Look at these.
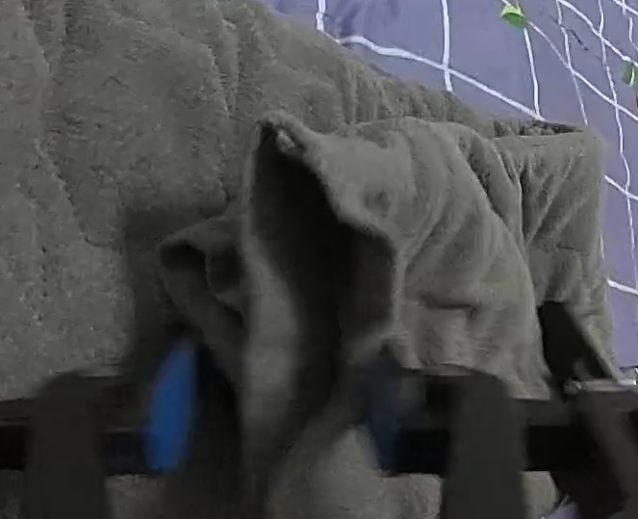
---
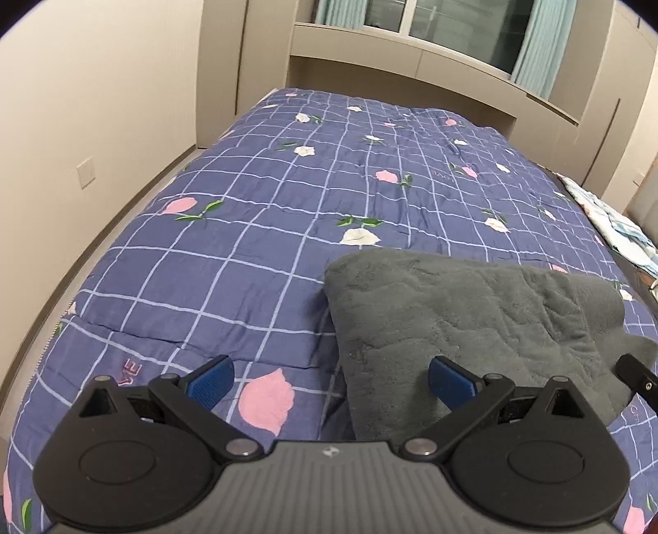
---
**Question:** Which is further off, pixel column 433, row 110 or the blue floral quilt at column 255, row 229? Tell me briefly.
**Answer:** Pixel column 433, row 110, I'd say.

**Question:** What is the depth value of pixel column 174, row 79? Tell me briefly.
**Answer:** Depth: 1.165 meters.

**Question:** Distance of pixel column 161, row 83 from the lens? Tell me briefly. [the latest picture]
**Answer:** That's 1.078 meters.

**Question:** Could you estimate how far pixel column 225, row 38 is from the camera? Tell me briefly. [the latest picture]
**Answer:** About 1.201 meters.

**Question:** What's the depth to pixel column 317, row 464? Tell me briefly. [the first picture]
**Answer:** Its depth is about 0.144 meters.

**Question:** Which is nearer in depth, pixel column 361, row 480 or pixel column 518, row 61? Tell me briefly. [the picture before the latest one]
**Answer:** Pixel column 361, row 480, by the look of it.

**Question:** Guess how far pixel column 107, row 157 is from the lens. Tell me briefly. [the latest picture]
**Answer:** Roughly 0.915 meters from the viewpoint.

